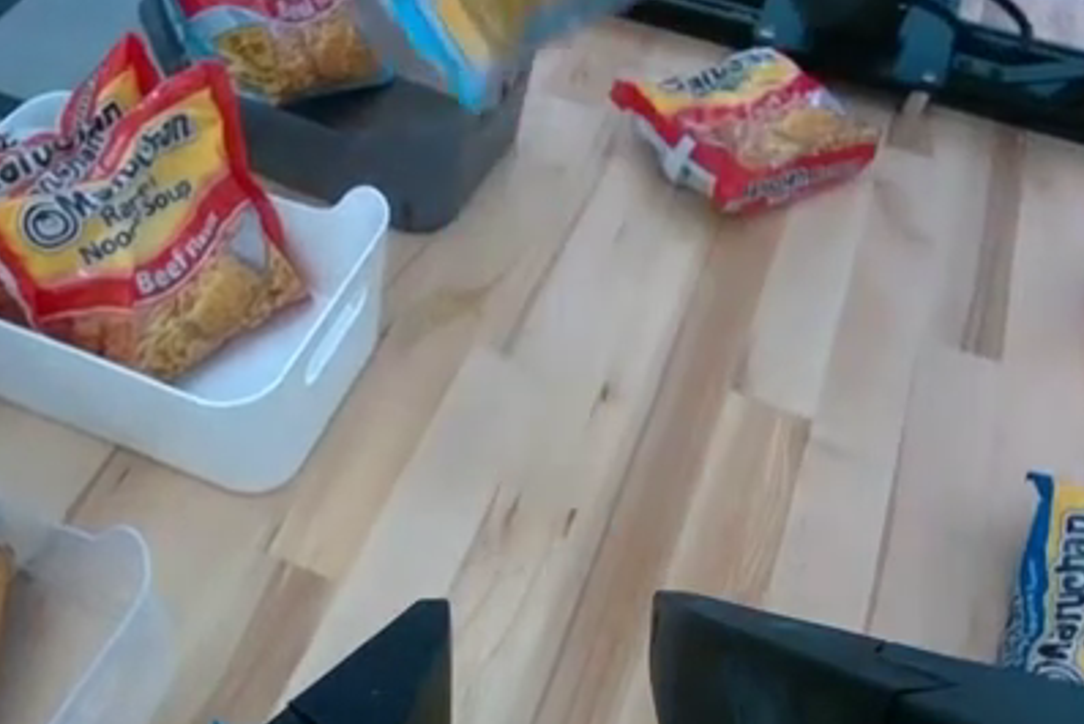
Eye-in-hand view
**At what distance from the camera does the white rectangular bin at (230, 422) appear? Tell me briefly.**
Somewhere near 35.2cm.

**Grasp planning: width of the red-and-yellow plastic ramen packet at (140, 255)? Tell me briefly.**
Somewhere near 12.2cm.

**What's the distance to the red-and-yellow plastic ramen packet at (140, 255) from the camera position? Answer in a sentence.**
That's 39.4cm.

